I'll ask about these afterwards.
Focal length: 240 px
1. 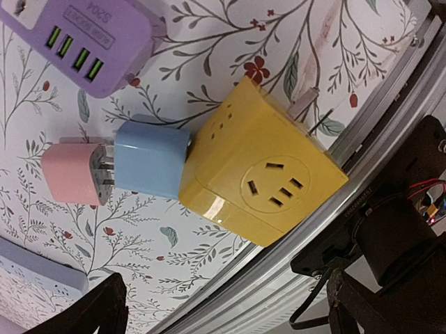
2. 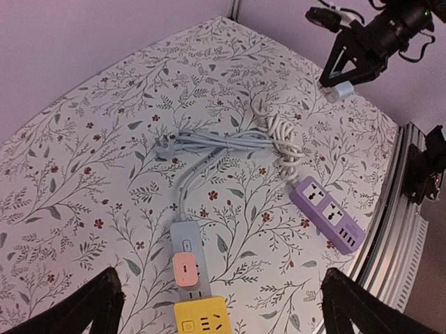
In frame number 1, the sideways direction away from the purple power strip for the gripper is right.
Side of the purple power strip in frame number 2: right.
